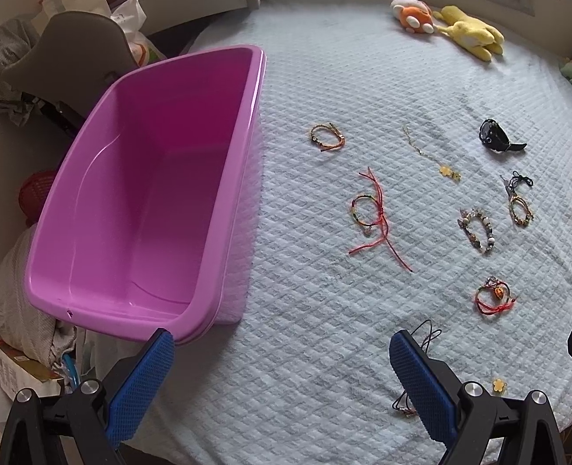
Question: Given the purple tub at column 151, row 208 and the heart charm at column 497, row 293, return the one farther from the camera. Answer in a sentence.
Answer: Ranking the purple tub at column 151, row 208 and the heart charm at column 497, row 293 by depth, the farther comes out as the purple tub.

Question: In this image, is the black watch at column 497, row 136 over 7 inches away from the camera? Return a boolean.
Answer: True

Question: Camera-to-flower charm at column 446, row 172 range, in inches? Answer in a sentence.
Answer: Along the camera's viewing axis, the flower charm at column 446, row 172 is 15.3 inches out.

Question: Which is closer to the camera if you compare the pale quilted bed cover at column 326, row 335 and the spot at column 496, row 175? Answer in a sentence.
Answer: Weighing the pale quilted bed cover at column 326, row 335 against the spot at column 496, row 175 for camera distance, the nearer is the pale quilted bed cover at column 326, row 335.

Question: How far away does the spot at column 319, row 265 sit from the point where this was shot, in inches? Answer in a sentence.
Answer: The camera's distance to the spot at column 319, row 265 comes out to 13.9 inches.

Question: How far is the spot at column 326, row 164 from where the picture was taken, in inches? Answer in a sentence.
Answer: The depth of the spot at column 326, row 164 is 16.5 inches.

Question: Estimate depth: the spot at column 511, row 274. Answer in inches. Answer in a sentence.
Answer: The spot at column 511, row 274 lies at roughly 12.1 inches from the camera.

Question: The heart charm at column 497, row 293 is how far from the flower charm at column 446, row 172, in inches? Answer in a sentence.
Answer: The distance of the flower charm at column 446, row 172 from the heart charm at column 497, row 293 is about 8.4 inches.

